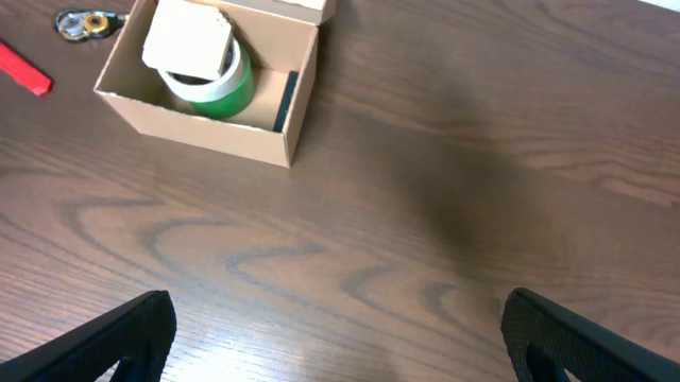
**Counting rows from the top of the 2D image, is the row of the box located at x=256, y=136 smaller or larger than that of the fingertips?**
smaller

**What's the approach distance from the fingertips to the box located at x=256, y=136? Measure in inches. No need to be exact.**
roughly 10 inches

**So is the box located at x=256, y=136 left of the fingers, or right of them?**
left

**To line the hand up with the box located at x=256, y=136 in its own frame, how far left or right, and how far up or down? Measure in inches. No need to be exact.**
3 inches to the left; 1 inch down

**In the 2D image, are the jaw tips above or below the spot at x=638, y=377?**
above

